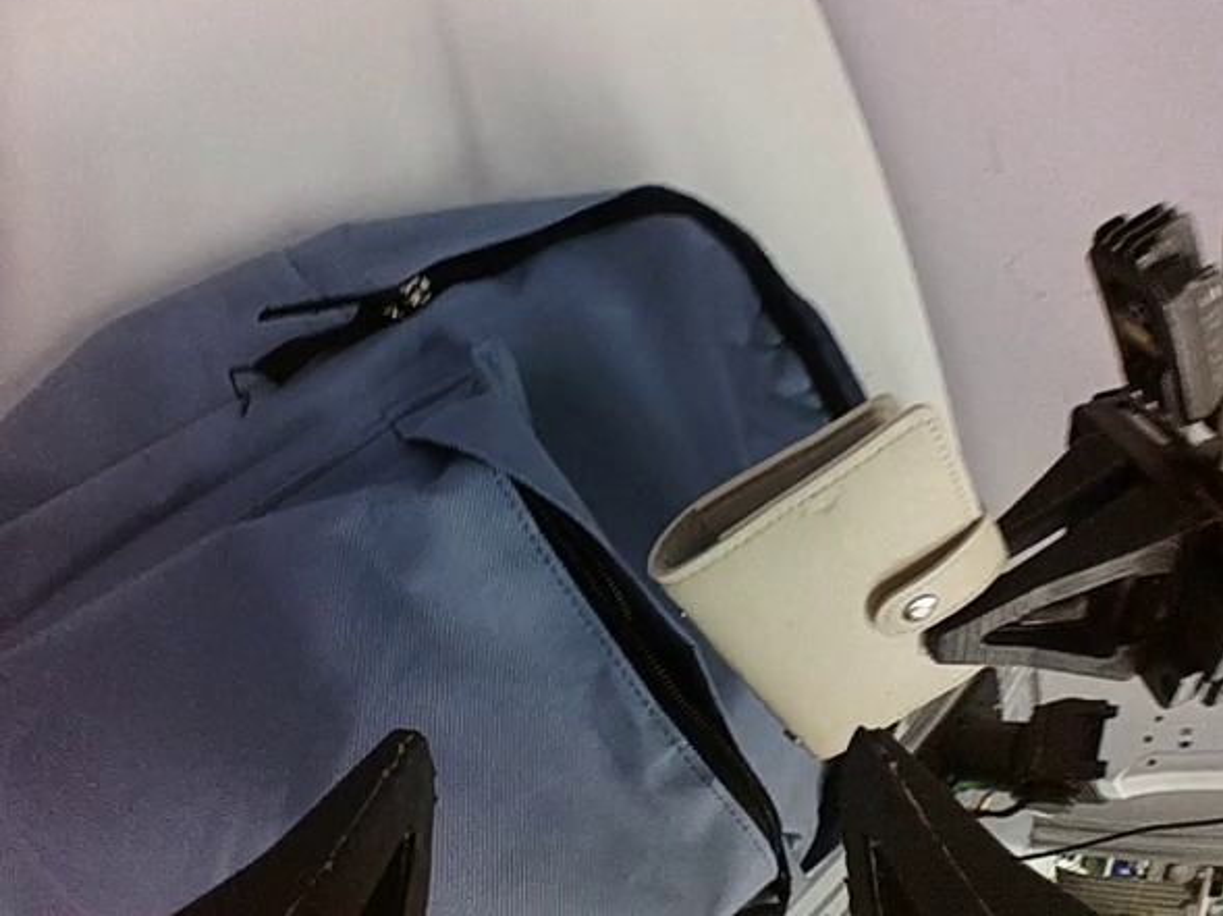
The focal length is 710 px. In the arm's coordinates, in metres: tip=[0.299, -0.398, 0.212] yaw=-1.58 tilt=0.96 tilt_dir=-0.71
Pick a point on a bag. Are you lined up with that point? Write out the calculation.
Bag: at (329, 526)
Spot straight below the gripper: (430, 690)
Offset right in the picture ~ -0.021 m
Offset up in the picture ~ 0.037 m
Picture right, in the arm's axes = (cos(yaw), sin(yaw)) = (cos(-1.58), sin(-1.58)) = (-0.009, -1.000)
Picture up, in the arm's axes = (-sin(yaw), cos(yaw)) = (1.000, -0.009)
Move = offset right * picture right + offset up * picture up = -0.021 * (-0.009, -1.000) + 0.037 * (1.000, -0.009) = (0.037, 0.021) m
New position = tip + move = (0.299, -0.398) + (0.037, 0.021) = (0.336, -0.377) m
Distance to move = sqrt(0.037**2 + 0.021**2) = 0.043 m
Lined up (within 0.02 m)? 0.043 >= 0.02, so no
